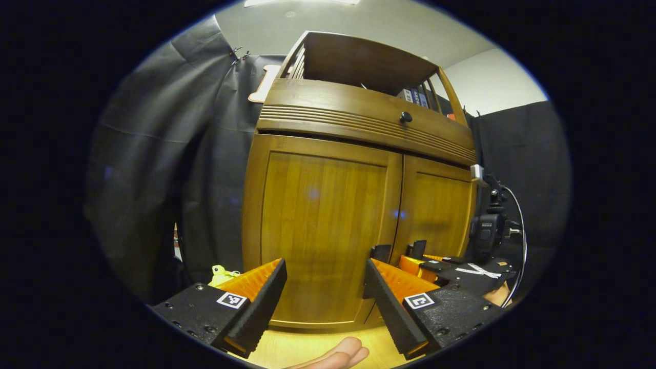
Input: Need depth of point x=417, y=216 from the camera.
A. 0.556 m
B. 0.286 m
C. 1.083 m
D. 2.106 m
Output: B.
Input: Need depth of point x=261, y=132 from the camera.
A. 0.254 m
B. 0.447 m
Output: A.
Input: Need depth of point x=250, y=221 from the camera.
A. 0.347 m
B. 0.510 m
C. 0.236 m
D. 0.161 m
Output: C.
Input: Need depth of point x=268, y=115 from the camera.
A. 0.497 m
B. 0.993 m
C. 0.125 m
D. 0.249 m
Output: D.
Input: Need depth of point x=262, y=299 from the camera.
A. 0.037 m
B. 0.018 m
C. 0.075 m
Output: C.
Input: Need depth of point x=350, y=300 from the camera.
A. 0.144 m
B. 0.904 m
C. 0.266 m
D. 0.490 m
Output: C.
